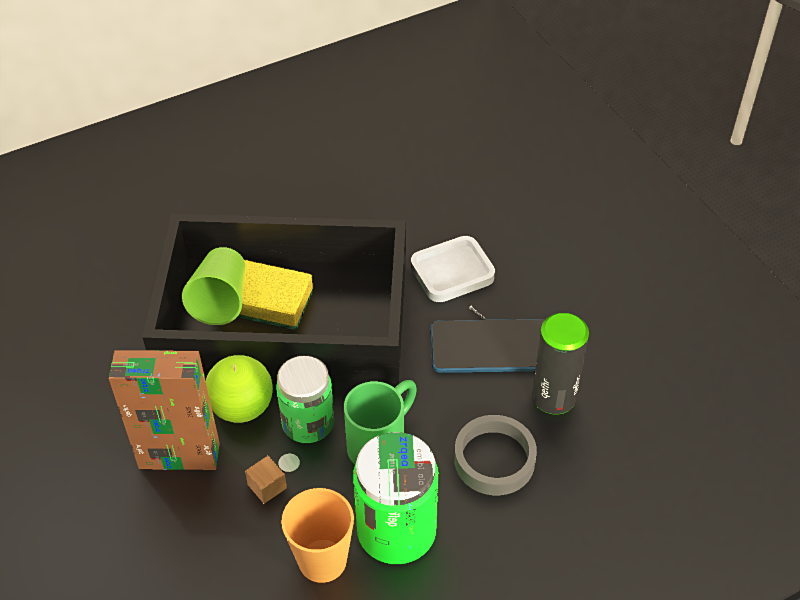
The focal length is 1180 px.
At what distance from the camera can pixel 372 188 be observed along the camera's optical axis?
1637 mm

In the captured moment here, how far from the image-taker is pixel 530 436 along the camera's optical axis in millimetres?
1348

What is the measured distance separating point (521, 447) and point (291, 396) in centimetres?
27.7

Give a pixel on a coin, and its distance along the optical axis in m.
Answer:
[289,463], 1.352 m

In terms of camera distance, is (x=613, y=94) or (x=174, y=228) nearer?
(x=174, y=228)

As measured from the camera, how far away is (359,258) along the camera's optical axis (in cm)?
153.6

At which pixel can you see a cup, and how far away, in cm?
(318, 530), 127.5 cm

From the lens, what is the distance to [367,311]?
149.3 cm

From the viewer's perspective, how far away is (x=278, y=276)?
4.880 ft

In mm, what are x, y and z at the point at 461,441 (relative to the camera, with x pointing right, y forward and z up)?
(70, 1344, -162)

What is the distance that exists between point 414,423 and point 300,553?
0.251 m

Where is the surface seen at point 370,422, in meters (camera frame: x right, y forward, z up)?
(-0.035, 1.381, -0.144)

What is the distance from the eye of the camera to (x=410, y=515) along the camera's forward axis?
3.905ft

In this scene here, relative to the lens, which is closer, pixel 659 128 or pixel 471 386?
pixel 471 386

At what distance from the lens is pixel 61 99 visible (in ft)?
5.473

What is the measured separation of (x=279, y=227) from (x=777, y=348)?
640 millimetres

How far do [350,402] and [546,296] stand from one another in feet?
1.085

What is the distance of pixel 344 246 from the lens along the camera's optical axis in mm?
1519

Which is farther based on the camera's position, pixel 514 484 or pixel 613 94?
pixel 613 94
